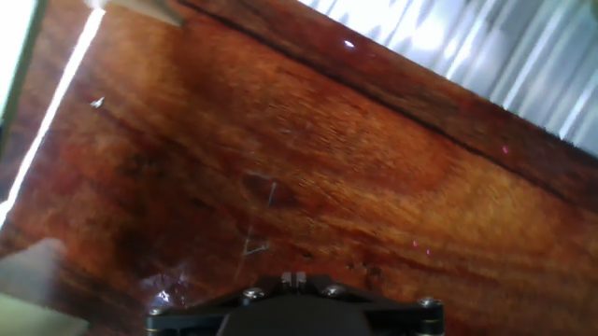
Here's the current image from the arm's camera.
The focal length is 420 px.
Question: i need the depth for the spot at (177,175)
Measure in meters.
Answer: 0.515 m.

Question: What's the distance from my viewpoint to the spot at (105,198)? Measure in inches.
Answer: 20.3 in.

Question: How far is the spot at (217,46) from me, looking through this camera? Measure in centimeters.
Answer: 50.3 cm.

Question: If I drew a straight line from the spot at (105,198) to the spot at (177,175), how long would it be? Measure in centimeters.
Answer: 9.2 cm.

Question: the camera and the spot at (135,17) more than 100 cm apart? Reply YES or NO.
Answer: NO.

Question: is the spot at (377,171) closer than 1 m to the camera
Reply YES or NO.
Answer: YES.

